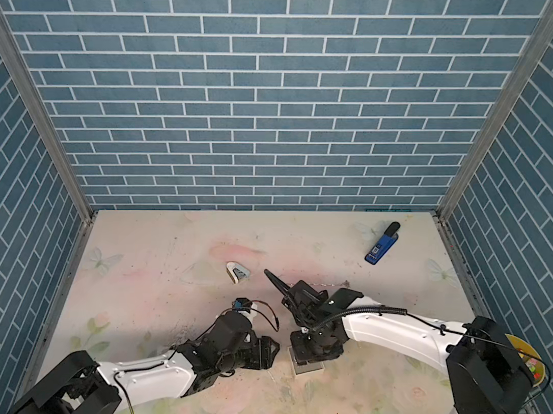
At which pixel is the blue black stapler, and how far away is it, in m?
(378, 252), 1.102 m
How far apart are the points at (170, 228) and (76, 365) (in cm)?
76.0
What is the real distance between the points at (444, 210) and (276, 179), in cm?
57.7
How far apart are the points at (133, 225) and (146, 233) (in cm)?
6.5
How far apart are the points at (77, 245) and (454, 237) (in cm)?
123.7
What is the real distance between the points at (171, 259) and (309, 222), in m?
0.46
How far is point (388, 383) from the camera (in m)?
0.89
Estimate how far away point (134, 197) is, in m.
1.23
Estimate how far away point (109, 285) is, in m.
1.06
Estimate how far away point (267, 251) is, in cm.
114.2
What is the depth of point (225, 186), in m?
1.20
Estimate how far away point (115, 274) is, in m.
1.08
